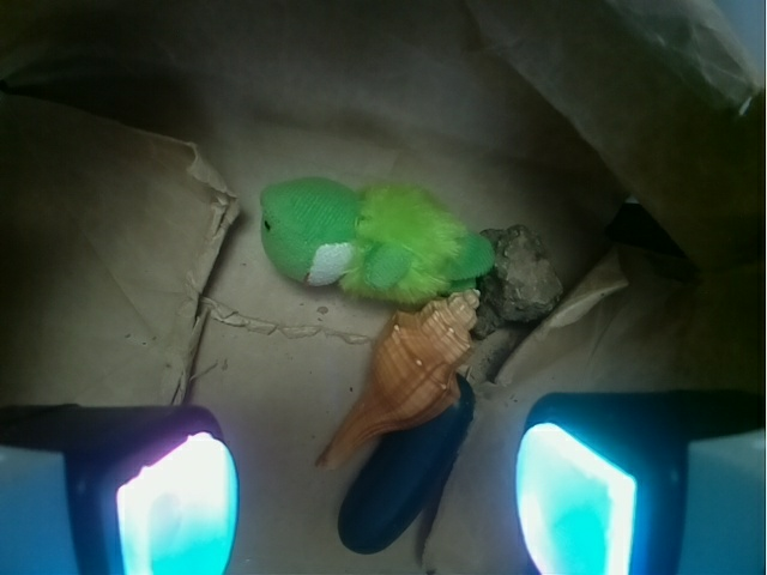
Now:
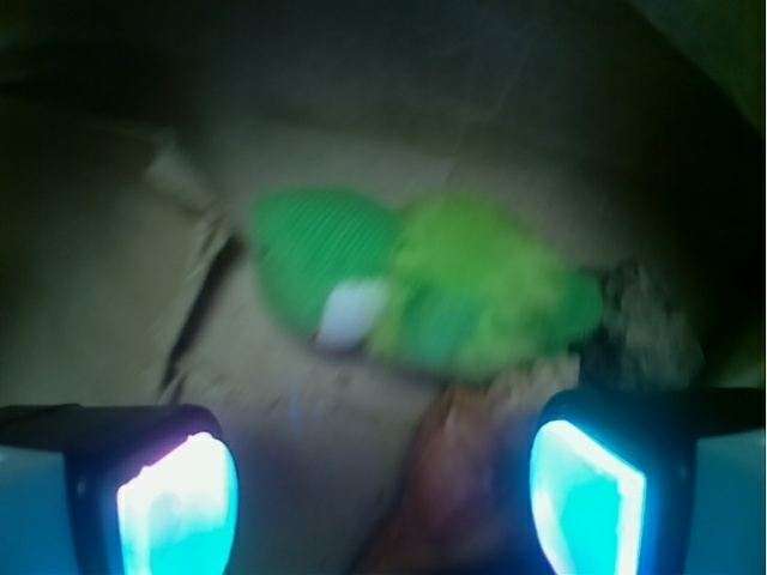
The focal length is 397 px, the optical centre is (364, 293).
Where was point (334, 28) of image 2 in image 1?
[311, 54]
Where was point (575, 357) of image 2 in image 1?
[476, 289]
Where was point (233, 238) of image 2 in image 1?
[240, 212]
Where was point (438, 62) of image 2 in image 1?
[386, 81]
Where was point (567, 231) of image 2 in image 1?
[479, 203]
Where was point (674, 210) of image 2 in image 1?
[557, 186]
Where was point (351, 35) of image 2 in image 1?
[324, 60]
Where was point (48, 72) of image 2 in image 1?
[84, 79]
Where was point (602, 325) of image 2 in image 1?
[494, 267]
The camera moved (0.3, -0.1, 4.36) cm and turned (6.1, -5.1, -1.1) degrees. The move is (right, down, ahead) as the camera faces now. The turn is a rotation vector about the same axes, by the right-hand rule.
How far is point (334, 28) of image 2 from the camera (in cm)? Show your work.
In image 1: (311, 54)
Lens distortion: too large to triangulate
Depth by eye ≈ 9.3 cm
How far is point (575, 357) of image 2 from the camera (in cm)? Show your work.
In image 1: (476, 289)
Lens distortion: small
Without the rotation = (476, 289) rotated by (-6.1, 5.1, 1.1) degrees = (516, 335)
Parallax in x = 516 − 575 = -59 px
Pixels from centre = 516 − 364 = 152 px
Depth = (focal length × move right − pixels from centre × move ahead) ÷ parallax = (397 × 0.3 − 152 × 4.36) ÷ (-59) = (119.1 − 662.72) ÷ (-59) = -543.62 ÷ (-59) = 9.2 cm
